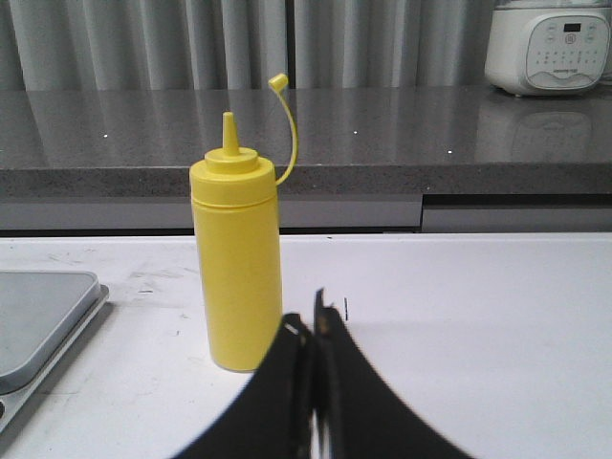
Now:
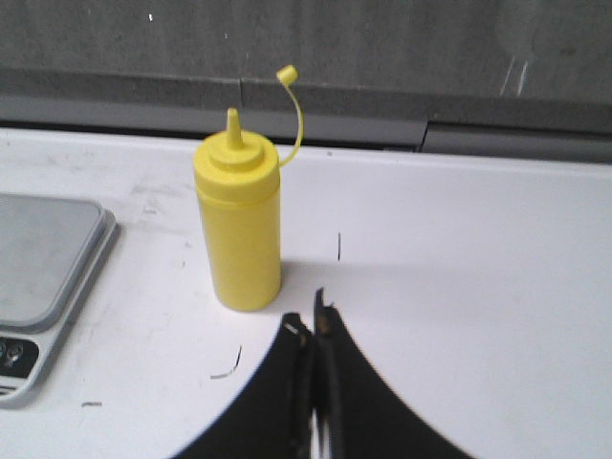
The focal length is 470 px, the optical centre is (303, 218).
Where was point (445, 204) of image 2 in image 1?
[455, 268]
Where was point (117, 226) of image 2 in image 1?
[110, 303]
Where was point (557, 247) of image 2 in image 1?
[585, 295]
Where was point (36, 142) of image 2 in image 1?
[39, 245]
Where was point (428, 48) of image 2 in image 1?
[414, 141]
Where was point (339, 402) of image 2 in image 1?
on the gripper
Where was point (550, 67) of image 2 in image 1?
[531, 145]
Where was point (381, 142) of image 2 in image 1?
[381, 224]
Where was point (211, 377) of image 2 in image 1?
hidden
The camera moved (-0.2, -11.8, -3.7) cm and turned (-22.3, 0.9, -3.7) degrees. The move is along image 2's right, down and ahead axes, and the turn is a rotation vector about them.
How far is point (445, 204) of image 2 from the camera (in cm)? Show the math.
Match in image 1: (455, 268)
Lens distortion: small
With the camera's turn undone = (455, 268) rotated by (22.3, -0.9, 3.7) degrees = (454, 92)
Shift in y = 92 − 204 = -112 px
Pixels from centre = 92 − 218 = -126 px
Depth = (focal length × move down − pixels from centre × move ahead) / shift = (470 × (-11.8) − (-126) × (-3.7)) / (-112) = (-5546 − 466.2) / (-112) = -6012.2 / (-112) = 53.7 cm
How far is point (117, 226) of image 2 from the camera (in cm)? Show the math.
Match in image 1: (110, 303)
Lens distortion: small
With the camera's turn undone = (110, 303) rotated by (22.3, -0.9, 3.7) degrees = (100, 104)
Shift in y = 104 − 226 = -122 px
Pixels from centre = 104 − 218 = -114 px
Depth = (focal length × move down − pixels from centre × move ahead) / shift = (470 × (-11.8) − (-114) × (-3.7)) / (-122) = (-5546 − 421.8) / (-122) = -5967.8 / (-122) = 48.9 cm
